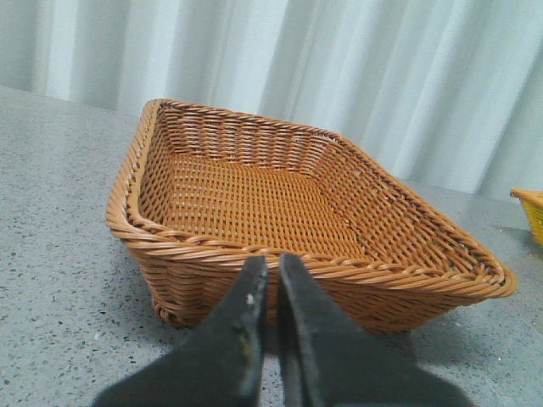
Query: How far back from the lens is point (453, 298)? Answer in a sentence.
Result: Measured from the camera, point (453, 298) is 23.3cm away.
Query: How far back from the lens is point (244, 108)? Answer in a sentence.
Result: Measured from the camera, point (244, 108) is 66.5cm away.
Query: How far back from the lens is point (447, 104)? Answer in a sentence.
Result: Measured from the camera, point (447, 104) is 70.4cm away.
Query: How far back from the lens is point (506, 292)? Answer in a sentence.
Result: Measured from the camera, point (506, 292) is 23.7cm away.
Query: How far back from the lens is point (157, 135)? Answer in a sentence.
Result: Measured from the camera, point (157, 135) is 38.4cm away.
